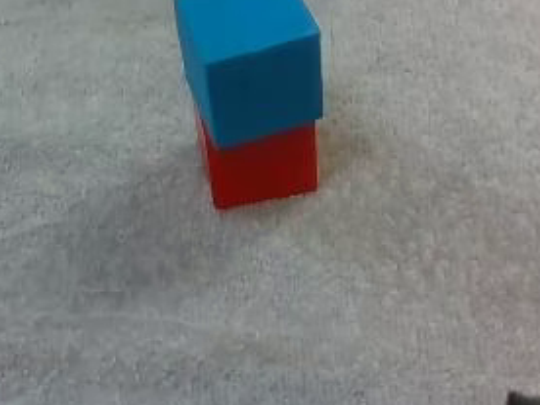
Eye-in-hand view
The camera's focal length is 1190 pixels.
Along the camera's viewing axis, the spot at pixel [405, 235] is 424 mm out.
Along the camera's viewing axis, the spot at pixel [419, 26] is 501 mm out.
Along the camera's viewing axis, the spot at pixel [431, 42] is 494 mm out.
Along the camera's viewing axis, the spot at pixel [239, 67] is 381 mm out.
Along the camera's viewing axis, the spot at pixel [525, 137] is 453 mm out.
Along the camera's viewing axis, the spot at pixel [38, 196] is 446 mm out.
